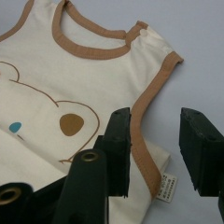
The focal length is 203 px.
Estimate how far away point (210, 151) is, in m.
0.073
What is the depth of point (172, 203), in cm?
15.1
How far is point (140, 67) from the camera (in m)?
0.206
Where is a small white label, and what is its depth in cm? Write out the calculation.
Pixel: (166, 187)
Opposite edges: (163, 200), (171, 175)
Span in pixels = sqrt((171 - 163)^2 + (200 - 175)^2) = 26 px
Physical span ≈ 1.9 cm
Depth = focal length * physical span / span in pixels = 203 * 1.9 / 26 = 14.8 cm
